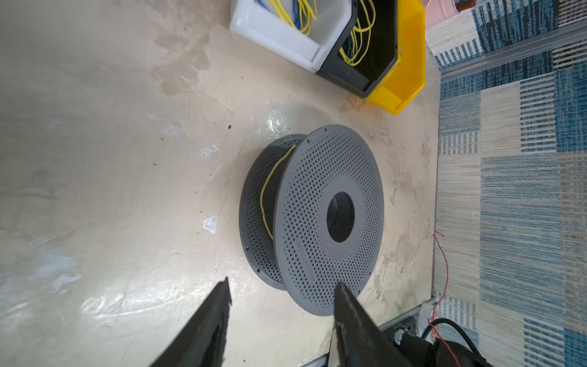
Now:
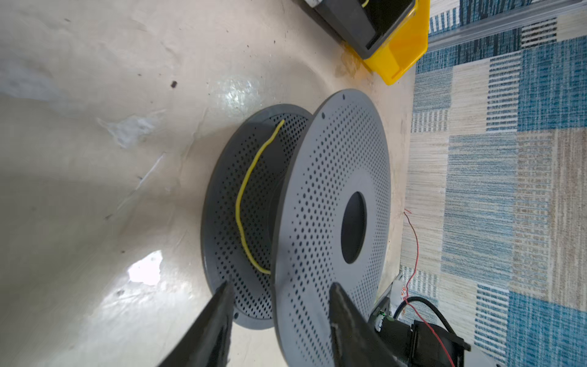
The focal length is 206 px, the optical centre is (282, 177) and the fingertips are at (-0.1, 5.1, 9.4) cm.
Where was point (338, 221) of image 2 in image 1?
[323, 209]
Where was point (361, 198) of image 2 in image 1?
[349, 198]
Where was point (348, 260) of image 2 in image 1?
[337, 239]
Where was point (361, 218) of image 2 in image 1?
[351, 214]
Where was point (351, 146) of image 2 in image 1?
[333, 160]
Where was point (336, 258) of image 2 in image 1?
[323, 234]
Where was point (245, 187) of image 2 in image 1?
[267, 186]
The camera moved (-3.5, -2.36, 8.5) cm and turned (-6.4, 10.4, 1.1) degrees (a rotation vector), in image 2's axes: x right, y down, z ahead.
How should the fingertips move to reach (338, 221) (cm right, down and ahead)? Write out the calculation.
Match in image 1: (323, 209)
Lens distortion: small
Corrected for the turn = (323, 209) rotated by (6.4, -10.4, -1.1) degrees = (285, 185)
Parallax in x = 285 − 338 = -53 px
Pixels from centre = 285 − 282 = 3 px
Depth = (focal length × move right − pixels from centre × move ahead) / parallax = (206 × (-3.5) − 3 × 8.5) / (-53) = (-721 − 25.5) / (-53) = -746.5 / (-53) = 14.1 cm
Right of the camera = (x − centre x) × depth / focal length = (338 − 282) × 14.1 / 206 = 3.8 cm
Down from the camera = (y − centre y) × depth / focal length = (221 − 177) × 14.1 / 206 = 3.0 cm
From the fingertips = (right, down, depth) − fingertips = (3.8, 3.0, 14.1) − (-0.1, 5.1, 9.4) = (3.9, -2.1, 4.7) cm
Between the fingers? no
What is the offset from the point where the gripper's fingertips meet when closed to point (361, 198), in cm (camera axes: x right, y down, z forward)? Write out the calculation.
Match in image 1: (349, 198)
Lens distortion: small
Corrected for the turn = (349, 198) rotated by (6.4, -10.4, -1.1) degrees = (309, 174)
Parallax in x = 309 − 361 = -52 px
Pixels from centre = 309 − 282 = 27 px
Depth = (focal length × move right − pixels from centre × move ahead) / parallax = (206 × (-3.5) − 27 × 8.5) / (-52) = (-721 − 229.5) / (-52) = -950.5 / (-52) = 18.3 cm
Right of the camera ≈ 7.1 cm
Down from the camera ≈ 1.7 cm
From the fingertips = (right, down, depth) − fingertips = (7.1, 1.7, 18.3) − (-0.1, 5.1, 9.4) = (7.2, -3.4, 8.9) cm
Between the fingers? no
